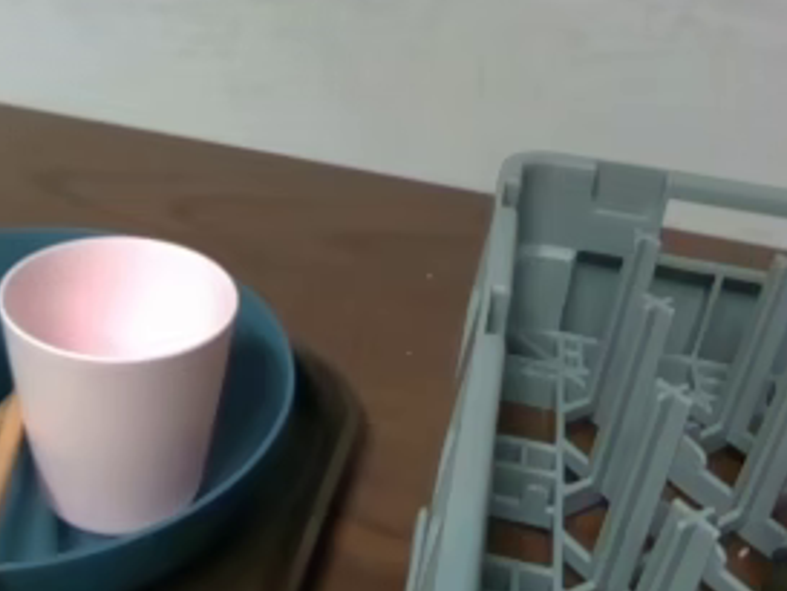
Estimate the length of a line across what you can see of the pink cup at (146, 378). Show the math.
True size ≈ 6.3 cm
Endpoints: (22, 401), (223, 364)
Apparent size = sqrt((223 - 22)^2 + (401 - 364)^2) = 204 px
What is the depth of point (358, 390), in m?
0.412
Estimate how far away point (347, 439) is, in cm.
38.0
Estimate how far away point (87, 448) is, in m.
0.286
